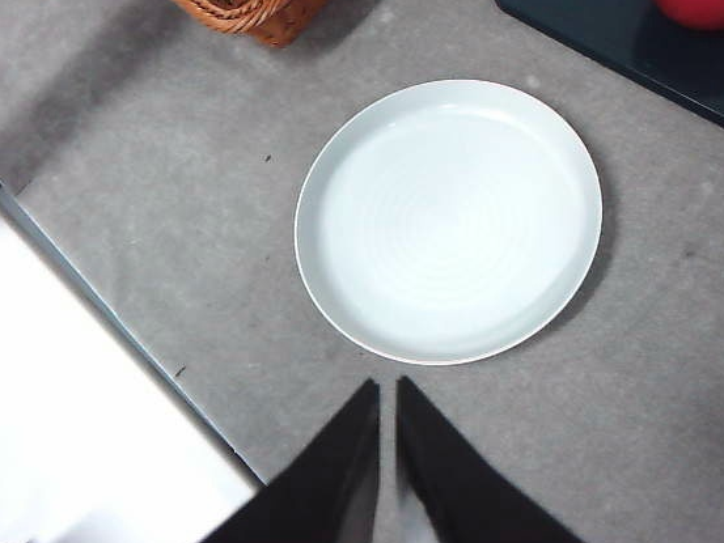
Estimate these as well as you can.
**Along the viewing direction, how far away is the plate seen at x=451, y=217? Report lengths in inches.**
14 inches

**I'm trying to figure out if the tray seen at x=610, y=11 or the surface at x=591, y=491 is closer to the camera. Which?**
the surface at x=591, y=491

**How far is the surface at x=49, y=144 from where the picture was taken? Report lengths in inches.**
19 inches

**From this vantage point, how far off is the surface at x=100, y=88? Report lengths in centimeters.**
50 centimeters

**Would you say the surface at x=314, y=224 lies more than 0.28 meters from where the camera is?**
yes

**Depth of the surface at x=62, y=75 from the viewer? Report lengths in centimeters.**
52 centimeters

